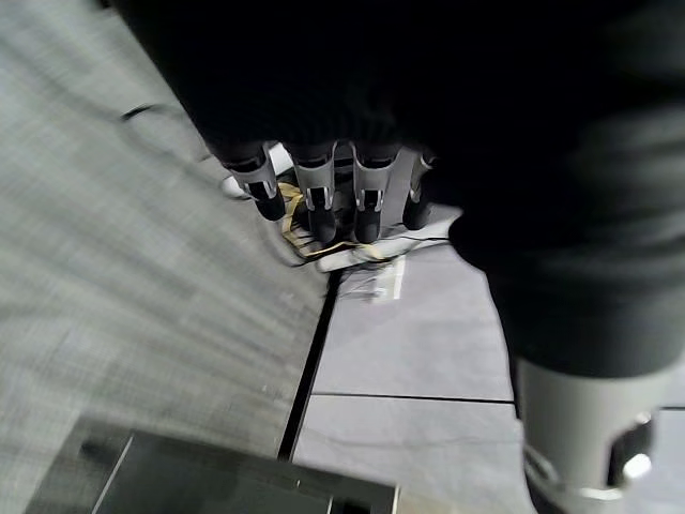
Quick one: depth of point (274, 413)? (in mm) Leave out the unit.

867

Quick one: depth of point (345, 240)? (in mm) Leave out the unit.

977

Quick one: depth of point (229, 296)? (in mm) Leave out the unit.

781

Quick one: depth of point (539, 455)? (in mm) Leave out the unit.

89

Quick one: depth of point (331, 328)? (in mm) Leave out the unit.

943

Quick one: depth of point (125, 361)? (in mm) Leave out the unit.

600

